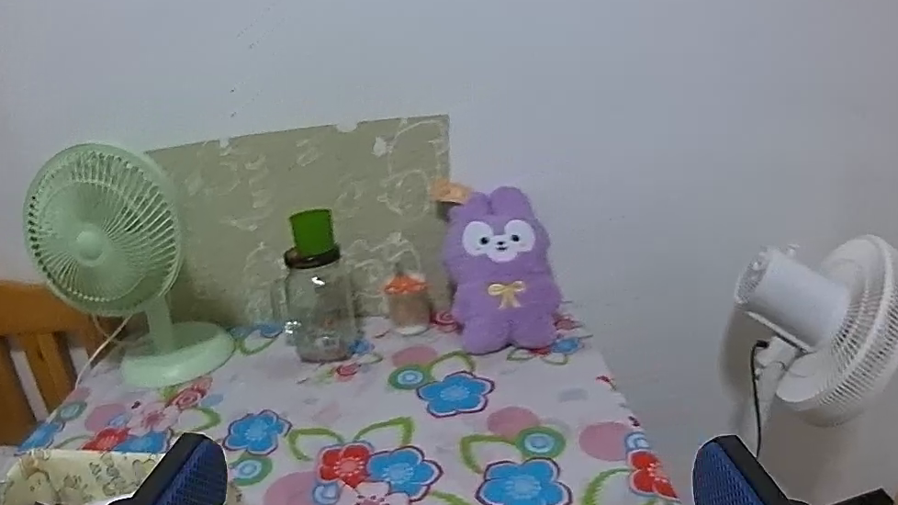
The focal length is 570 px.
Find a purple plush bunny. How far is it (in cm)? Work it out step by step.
Location: (496, 252)
Opposite edges: (452, 279), (548, 263)
Size in the image = sqrt((548 - 452)**2 + (279 - 263)**2) = 97 px
Actual size ~ 12.5 cm
Distance from the camera = focal length * actual size / size in the image = 570 * 12.5 / 97 = 73.5 cm
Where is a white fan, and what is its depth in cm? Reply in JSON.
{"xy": [842, 318], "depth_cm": 65.5}
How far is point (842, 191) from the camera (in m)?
0.81
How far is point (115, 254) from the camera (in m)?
0.56
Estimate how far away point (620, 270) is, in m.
0.84
